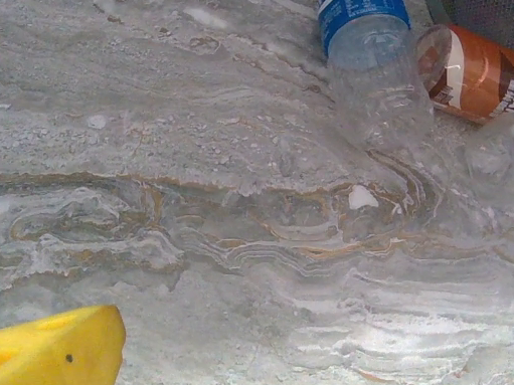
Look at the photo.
If the camera stays put, does the brown bottle near (480, 76) need to go right or left to end up horizontally centred? Answer: left
What's the horizontal direction, as seen in this image, that the blue-label bottle near (364, 20) should be moved to line up with the gripper? Answer: left
